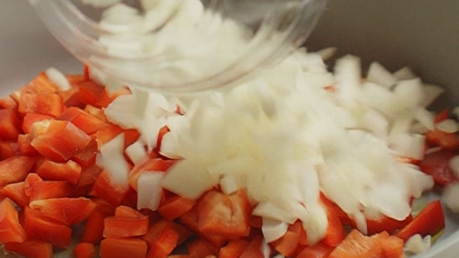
| the diced red bell pepper at (64, 209) long side | 2.1cm. |
| depth at the diced red bell pepper at (64, 209) | 41.7cm. |
